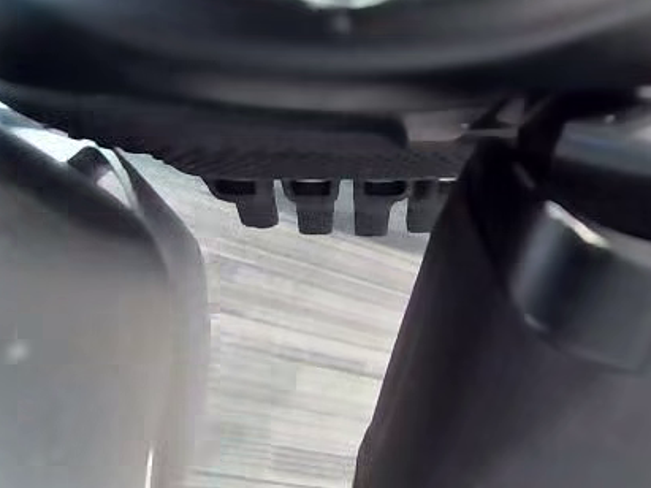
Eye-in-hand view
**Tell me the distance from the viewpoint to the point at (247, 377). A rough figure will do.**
~58 cm

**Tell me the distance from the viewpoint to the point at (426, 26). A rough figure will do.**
~5 cm

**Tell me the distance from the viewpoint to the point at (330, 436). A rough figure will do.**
~62 cm

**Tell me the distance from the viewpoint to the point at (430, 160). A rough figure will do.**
~7 cm

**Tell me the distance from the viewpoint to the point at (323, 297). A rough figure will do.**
~64 cm

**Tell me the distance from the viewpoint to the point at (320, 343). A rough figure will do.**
~63 cm

